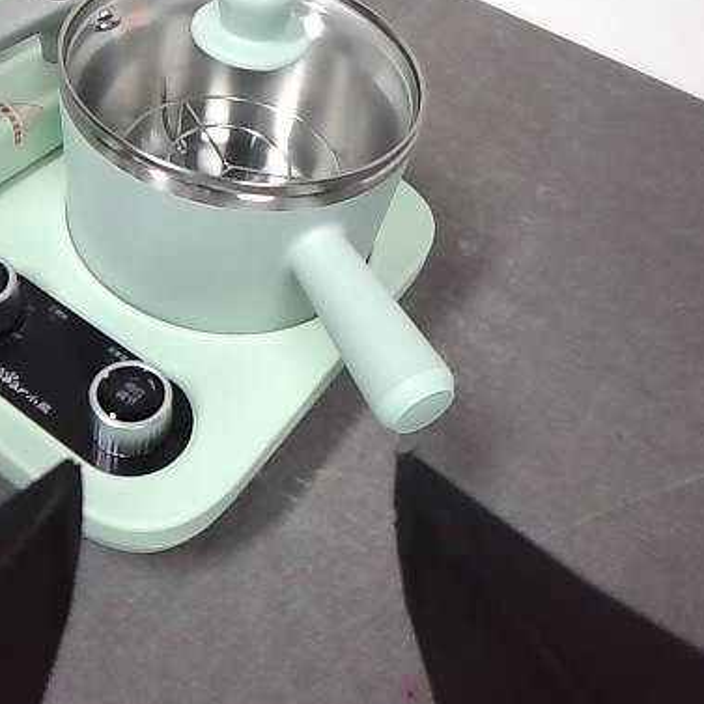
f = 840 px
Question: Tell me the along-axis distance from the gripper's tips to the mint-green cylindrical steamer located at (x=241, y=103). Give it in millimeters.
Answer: 256

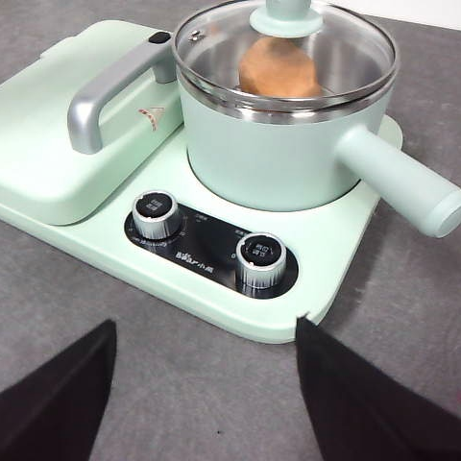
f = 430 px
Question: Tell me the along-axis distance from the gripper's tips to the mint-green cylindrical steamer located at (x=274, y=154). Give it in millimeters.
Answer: 181

